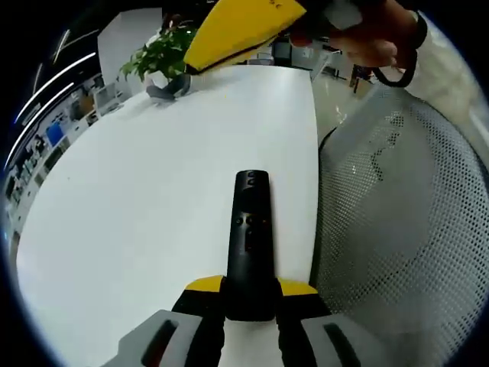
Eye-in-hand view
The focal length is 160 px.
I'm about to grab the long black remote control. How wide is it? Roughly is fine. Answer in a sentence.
It's about 3 centimeters across.
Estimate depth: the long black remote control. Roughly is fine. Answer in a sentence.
That's 11 centimeters.
